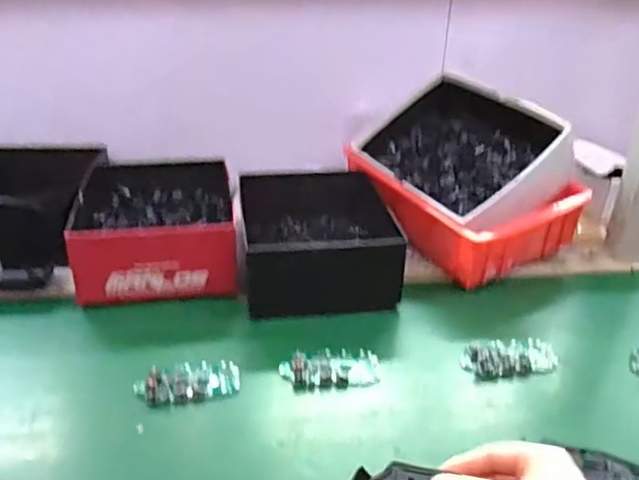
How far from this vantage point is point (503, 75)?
37.07 inches

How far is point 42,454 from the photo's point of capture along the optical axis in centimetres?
51.8

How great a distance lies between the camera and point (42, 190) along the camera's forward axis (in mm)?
799

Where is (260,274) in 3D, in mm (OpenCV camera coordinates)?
(-67, 39, 680)

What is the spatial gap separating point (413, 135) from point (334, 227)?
0.179 m

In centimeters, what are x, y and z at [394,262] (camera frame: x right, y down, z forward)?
(8.6, 2.5, 68.7)

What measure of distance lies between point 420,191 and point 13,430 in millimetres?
527

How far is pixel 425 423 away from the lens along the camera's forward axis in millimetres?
548

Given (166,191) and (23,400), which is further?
(166,191)

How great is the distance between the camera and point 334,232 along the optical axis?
851mm

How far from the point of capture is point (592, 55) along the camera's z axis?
34.85 inches

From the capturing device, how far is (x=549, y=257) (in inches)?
31.79

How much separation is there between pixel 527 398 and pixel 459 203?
0.258 m

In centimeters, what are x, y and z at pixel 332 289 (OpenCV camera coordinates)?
(1.5, 5.7, 69.7)

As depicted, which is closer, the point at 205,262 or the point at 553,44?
the point at 205,262

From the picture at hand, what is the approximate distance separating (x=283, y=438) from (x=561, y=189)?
1.584 ft

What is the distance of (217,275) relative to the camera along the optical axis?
0.719m

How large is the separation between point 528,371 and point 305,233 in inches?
14.32

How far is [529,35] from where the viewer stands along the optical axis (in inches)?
35.63

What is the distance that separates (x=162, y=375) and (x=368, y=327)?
23.6 cm

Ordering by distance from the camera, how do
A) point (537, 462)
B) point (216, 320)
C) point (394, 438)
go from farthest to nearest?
1. point (216, 320)
2. point (394, 438)
3. point (537, 462)

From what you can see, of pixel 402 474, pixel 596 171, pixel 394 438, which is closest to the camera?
pixel 402 474

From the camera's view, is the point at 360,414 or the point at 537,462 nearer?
the point at 537,462
